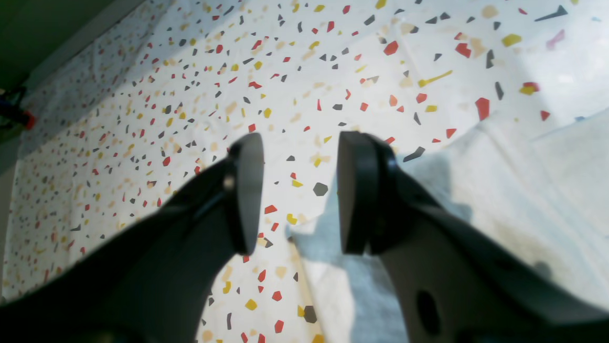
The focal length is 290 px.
At what distance from the camera does the spot at pixel (x=254, y=82) appear?
Looking through the camera, the spot at pixel (x=254, y=82) is about 35 centimetres away.

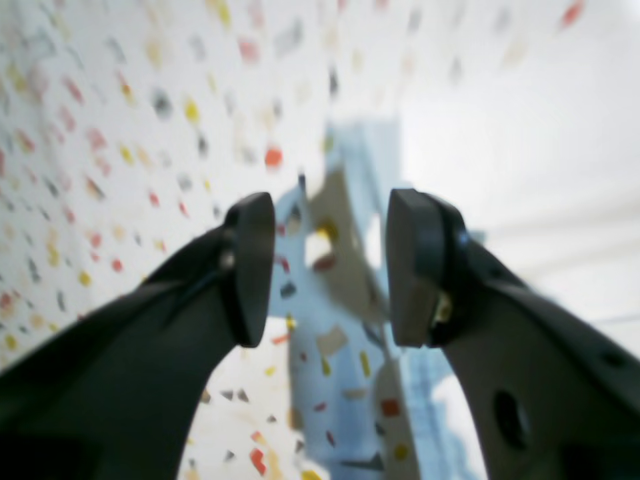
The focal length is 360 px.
At what distance from the camera does the spot at pixel (x=519, y=119) appear?
Looking through the camera, the spot at pixel (x=519, y=119) is about 16 centimetres away.

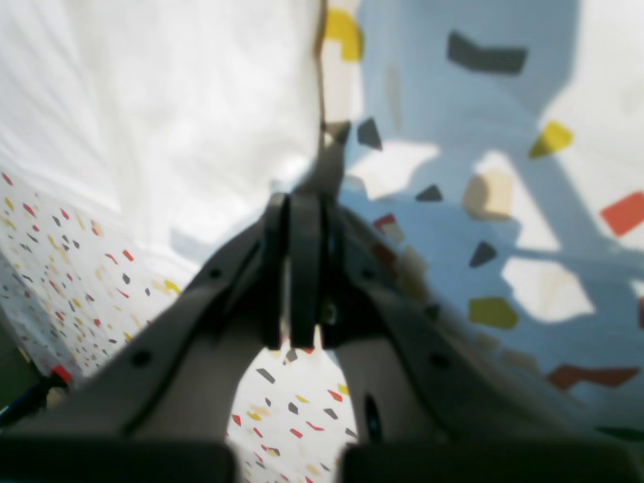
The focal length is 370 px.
At what distance from the camera does the spot at pixel (x=609, y=382) appear?
Looking through the camera, the spot at pixel (x=609, y=382) is about 10 centimetres away.

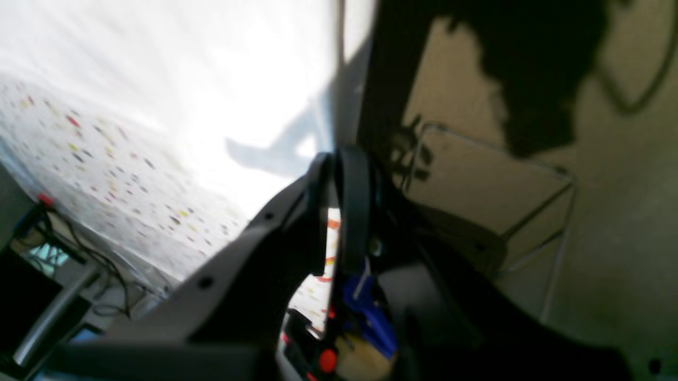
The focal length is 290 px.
At what distance from the camera does the spot at pixel (x=354, y=234) appear?
Looking through the camera, the spot at pixel (x=354, y=234) is about 9 centimetres away.

